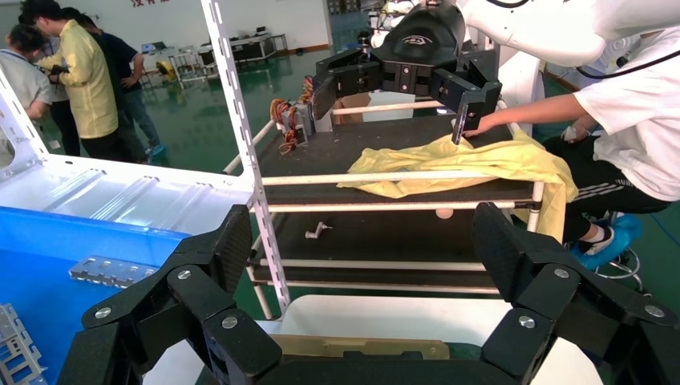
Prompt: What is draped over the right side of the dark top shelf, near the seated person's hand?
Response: It is a yellow cloth.

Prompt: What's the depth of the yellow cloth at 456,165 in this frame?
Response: approx. 117.4 cm

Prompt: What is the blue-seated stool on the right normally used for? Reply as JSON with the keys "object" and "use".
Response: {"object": "stool", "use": "sitting on"}

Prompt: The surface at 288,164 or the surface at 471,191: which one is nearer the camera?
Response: the surface at 471,191

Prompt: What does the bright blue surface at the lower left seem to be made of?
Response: It seems to be made of plastic.

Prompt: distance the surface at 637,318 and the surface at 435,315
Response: approx. 71.5 cm

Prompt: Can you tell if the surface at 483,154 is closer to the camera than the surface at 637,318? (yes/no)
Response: no

